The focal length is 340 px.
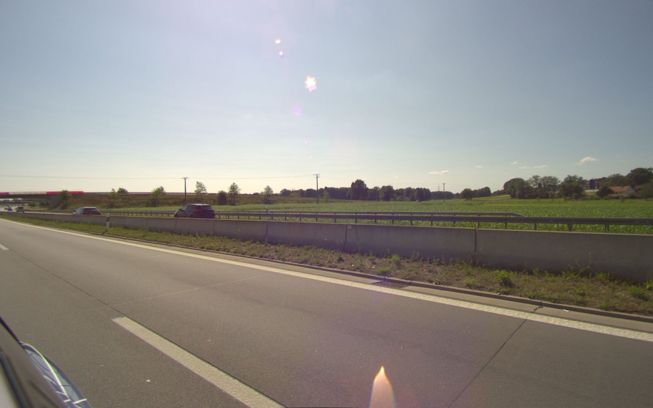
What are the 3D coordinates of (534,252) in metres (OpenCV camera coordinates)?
(4.09, 0.93, 6.51)

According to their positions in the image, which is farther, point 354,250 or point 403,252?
point 354,250

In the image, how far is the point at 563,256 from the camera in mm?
6228

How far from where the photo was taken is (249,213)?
1328 inches

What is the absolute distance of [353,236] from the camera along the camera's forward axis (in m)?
9.40

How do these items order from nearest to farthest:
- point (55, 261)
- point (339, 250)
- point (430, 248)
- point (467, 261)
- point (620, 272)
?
point (620, 272) → point (467, 261) → point (430, 248) → point (339, 250) → point (55, 261)

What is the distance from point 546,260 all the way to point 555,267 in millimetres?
182

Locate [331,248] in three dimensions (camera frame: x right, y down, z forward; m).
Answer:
(0.28, 1.28, 9.70)

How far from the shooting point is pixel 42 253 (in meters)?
11.5

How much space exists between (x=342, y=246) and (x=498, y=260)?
3.97 meters

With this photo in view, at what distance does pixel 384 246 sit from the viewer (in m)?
8.65

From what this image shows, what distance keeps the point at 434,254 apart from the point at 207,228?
10.1m

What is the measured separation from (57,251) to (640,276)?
16251 mm

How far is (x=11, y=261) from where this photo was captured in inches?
385

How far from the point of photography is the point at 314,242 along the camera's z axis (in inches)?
405

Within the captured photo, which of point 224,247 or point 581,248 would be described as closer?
point 581,248

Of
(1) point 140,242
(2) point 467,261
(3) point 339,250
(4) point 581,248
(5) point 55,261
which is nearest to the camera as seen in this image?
(4) point 581,248

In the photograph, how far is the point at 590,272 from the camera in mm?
5769

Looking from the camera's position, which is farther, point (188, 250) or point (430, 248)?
point (188, 250)

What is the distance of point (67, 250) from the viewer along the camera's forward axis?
12458 mm

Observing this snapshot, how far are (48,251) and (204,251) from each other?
5.83 meters

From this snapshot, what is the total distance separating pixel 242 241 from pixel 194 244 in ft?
6.68

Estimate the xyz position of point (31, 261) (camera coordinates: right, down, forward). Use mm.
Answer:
(-8453, 1654, 9895)
